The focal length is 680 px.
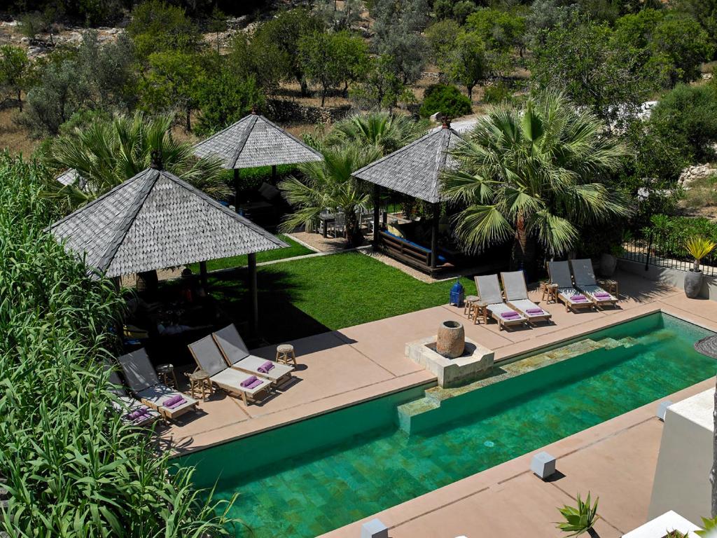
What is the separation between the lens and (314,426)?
10836 mm

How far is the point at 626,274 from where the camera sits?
1789 centimetres

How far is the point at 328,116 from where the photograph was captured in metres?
42.6

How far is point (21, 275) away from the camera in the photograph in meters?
10.1

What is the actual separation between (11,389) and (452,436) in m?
6.46

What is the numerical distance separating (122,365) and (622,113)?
50.4 feet

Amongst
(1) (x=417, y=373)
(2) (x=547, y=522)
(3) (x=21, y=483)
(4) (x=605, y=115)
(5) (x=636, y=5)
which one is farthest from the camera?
(5) (x=636, y=5)

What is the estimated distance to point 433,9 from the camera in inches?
2579

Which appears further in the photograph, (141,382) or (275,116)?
(275,116)

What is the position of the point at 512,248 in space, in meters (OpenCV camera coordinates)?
(3.77, -0.50, 16.52)

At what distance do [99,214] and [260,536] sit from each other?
22.6ft

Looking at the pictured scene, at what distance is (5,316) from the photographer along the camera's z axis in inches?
384

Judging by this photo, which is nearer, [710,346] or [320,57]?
[710,346]

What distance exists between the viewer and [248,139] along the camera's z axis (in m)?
20.4

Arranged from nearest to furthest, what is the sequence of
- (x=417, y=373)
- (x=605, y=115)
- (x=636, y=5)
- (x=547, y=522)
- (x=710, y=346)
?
(x=547, y=522), (x=710, y=346), (x=417, y=373), (x=605, y=115), (x=636, y=5)

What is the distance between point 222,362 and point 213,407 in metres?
1.00

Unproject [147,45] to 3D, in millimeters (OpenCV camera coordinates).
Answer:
(-13523, -14331, 43344)

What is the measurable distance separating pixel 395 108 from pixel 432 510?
38.5m

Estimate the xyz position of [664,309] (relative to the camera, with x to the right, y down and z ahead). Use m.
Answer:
(7.09, 0.95, 15.70)

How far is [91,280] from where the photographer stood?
35.6 feet

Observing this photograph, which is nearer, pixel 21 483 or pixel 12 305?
pixel 21 483

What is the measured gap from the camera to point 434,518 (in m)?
8.57

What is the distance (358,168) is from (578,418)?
1025 cm
